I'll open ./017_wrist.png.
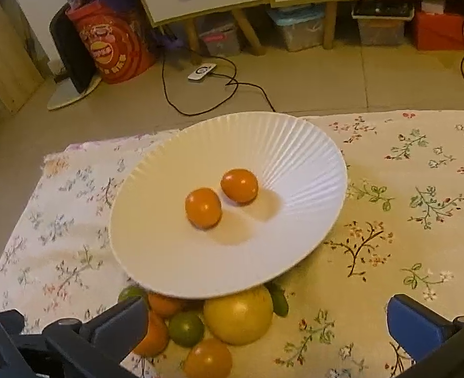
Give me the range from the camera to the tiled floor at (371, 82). 36.6 in
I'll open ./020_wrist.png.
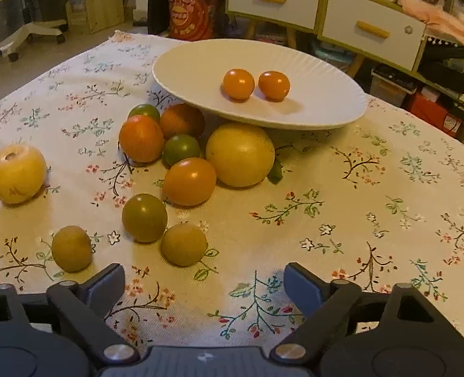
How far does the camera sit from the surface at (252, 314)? 5.8 in
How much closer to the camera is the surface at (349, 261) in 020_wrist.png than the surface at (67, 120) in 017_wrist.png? 44.6 in
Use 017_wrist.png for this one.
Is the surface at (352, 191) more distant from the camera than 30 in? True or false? false
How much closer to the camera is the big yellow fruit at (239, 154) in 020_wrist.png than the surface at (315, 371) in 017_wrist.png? 1.2 in
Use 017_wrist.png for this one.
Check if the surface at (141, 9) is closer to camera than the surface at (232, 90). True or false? false
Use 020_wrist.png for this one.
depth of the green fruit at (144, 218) 6.4 in
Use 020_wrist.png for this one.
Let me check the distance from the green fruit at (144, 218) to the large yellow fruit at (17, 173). 4.1 in
